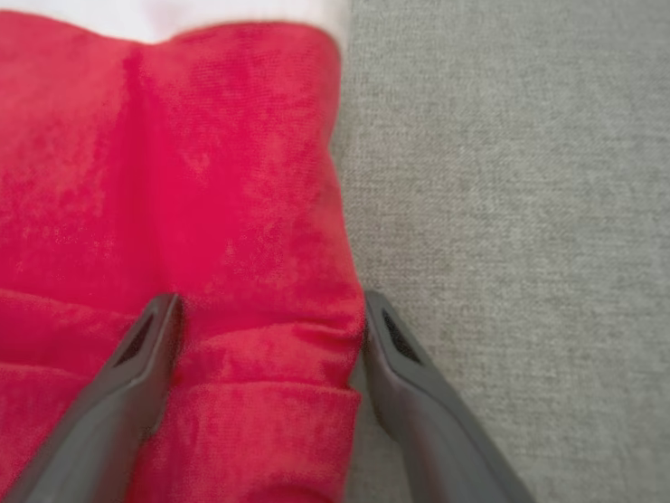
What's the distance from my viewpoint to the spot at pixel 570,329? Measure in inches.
4.0
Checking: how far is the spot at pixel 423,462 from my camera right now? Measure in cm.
7.2
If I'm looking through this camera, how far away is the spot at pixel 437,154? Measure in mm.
128
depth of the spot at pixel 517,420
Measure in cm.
9.3
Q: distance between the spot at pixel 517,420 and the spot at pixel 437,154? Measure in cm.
7.1
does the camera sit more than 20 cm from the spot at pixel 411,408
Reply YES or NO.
NO.
